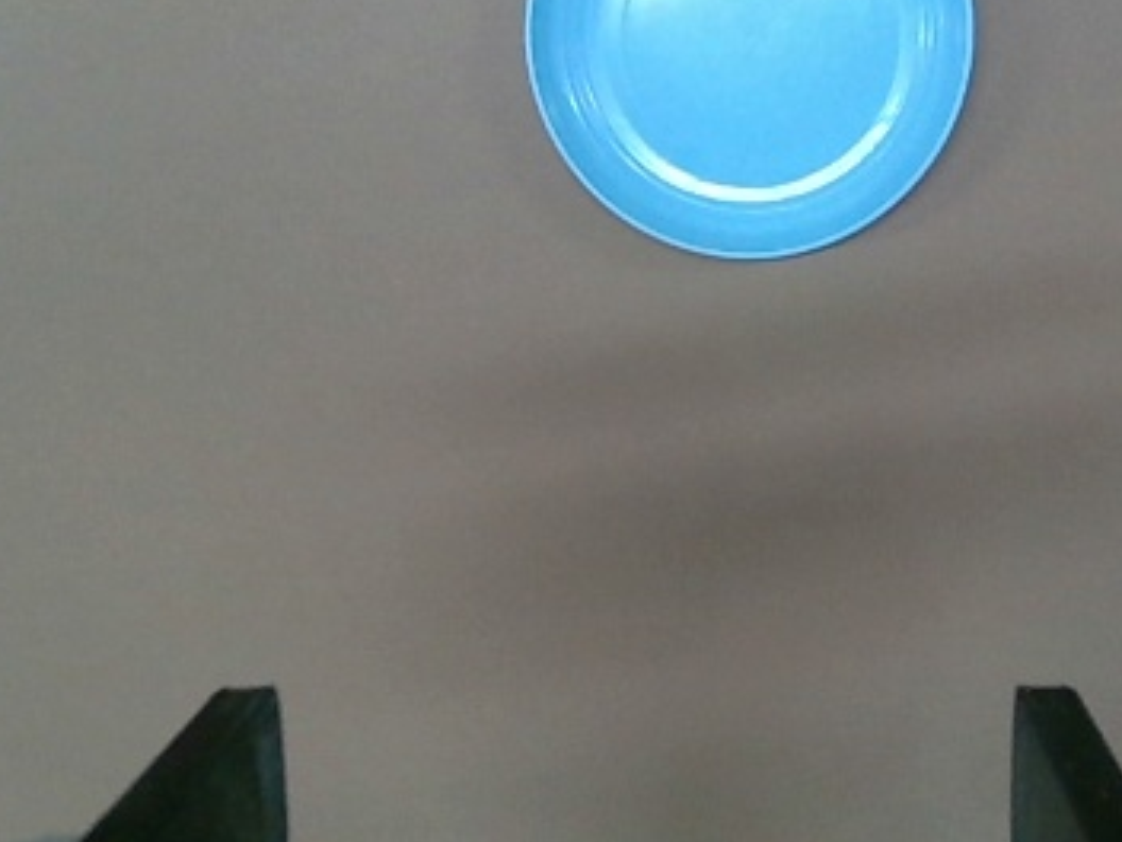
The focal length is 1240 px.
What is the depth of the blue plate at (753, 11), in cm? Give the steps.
True size: about 19.7 cm
Opposite edges: (527, 31), (973, 31)
Size in the image = 973 - 527 = 446 px
Depth = focal length * true size / size in the image = 1240 * 19.7 / 446 = 54.8 cm
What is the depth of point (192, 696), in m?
0.64
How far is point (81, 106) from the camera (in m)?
0.59
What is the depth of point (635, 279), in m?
0.59
